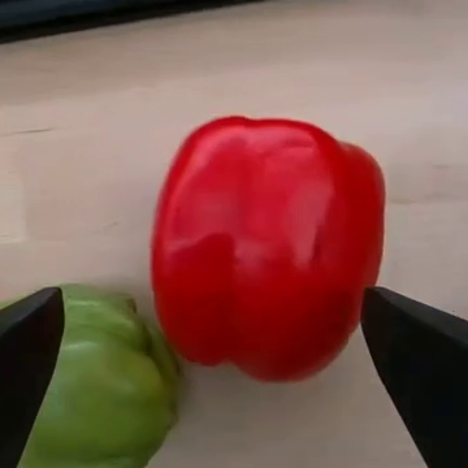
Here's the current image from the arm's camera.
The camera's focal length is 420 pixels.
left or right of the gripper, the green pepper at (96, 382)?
Left
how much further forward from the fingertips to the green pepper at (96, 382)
About 1.6 centimeters
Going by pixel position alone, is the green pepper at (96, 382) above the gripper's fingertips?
No
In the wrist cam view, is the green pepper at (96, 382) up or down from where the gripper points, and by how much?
Down: 3.9 centimeters
